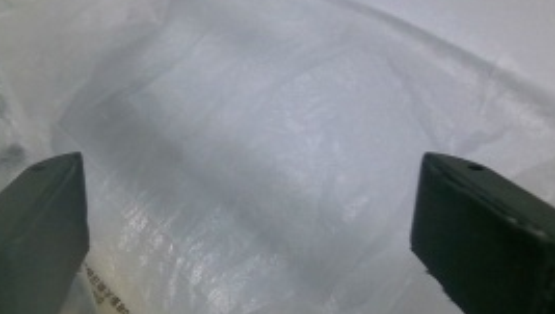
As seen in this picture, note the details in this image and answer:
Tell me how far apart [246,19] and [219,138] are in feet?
0.235

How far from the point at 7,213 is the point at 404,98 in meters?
0.168

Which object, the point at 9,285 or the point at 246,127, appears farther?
the point at 246,127

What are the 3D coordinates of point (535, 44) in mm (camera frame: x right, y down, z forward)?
(110, -49, 213)

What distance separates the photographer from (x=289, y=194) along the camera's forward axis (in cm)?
17.9

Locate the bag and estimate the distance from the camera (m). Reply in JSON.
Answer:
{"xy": [271, 111], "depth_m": 0.198}

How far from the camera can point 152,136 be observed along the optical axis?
19.3cm

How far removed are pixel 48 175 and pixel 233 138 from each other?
0.114m

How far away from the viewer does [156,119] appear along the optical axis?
0.197 metres

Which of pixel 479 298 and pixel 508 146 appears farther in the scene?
pixel 508 146

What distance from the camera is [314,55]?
214 millimetres

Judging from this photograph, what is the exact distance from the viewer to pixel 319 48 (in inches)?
8.51

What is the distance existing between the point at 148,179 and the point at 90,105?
0.168 feet

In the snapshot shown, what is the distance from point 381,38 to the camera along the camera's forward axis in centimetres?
21.8

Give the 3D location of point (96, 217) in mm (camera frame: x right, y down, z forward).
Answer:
(-74, 25, 176)

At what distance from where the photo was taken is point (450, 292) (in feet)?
0.305

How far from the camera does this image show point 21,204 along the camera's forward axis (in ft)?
0.230

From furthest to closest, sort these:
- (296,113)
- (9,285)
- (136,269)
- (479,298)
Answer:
(296,113)
(136,269)
(479,298)
(9,285)
